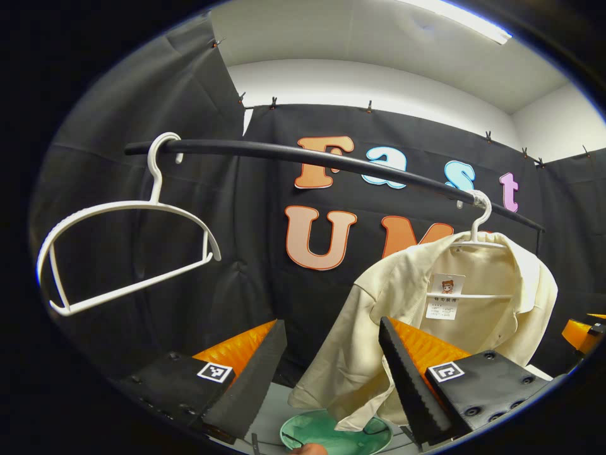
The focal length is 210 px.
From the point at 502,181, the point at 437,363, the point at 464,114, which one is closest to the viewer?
the point at 437,363

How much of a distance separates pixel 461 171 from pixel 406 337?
1.134 m

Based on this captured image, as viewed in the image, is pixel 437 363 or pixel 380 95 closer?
pixel 437 363

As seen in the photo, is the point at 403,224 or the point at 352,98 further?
the point at 352,98

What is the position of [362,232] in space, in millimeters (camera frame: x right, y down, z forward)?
(273, 28, 907)

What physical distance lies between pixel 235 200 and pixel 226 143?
88.2 centimetres

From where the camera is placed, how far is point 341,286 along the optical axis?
93.3cm

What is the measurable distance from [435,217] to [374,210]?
1.033 feet

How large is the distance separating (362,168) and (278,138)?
0.972m

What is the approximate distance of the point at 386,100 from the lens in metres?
0.958

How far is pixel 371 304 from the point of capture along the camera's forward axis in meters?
0.298

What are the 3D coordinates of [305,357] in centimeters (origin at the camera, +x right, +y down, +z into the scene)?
(-1.8, 86.5, 96.5)

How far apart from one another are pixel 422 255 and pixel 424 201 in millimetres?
744

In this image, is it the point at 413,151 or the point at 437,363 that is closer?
the point at 437,363

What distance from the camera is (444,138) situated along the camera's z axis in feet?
2.774

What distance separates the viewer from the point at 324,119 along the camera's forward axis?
99.7 centimetres

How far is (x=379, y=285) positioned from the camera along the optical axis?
0.303m

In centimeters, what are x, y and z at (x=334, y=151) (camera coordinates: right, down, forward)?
(15.0, -44.4, 97.0)

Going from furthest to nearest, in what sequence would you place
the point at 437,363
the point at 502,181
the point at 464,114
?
1. the point at 464,114
2. the point at 502,181
3. the point at 437,363

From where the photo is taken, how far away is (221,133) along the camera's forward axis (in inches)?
32.45

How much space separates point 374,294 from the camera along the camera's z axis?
302 mm

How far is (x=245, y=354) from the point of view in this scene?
0.291ft

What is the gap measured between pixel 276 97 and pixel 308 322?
1548 millimetres
